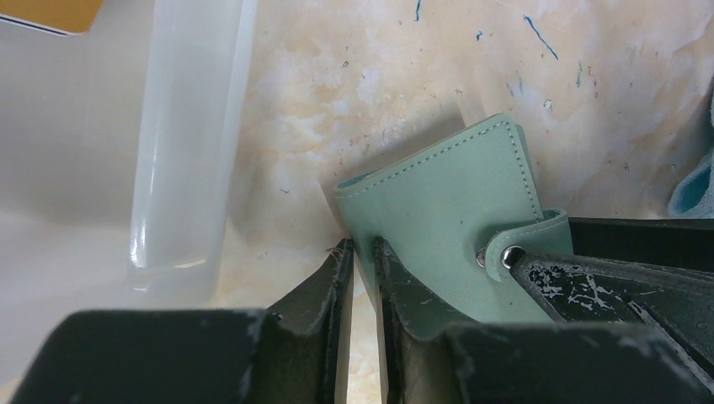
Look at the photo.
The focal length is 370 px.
How far does the light blue towel at pixel [692, 197] sit to either side of the jaws?
The horizontal offset in the image from the tool tip to the light blue towel at pixel [692, 197] is 16.4 centimetres to the right.
how far forward along the gripper's axis is the light blue towel at pixel [692, 197] relative to the finger tips
In the pointing direction, the distance still to close between the jaws and the light blue towel at pixel [692, 197] is 3.6 centimetres.
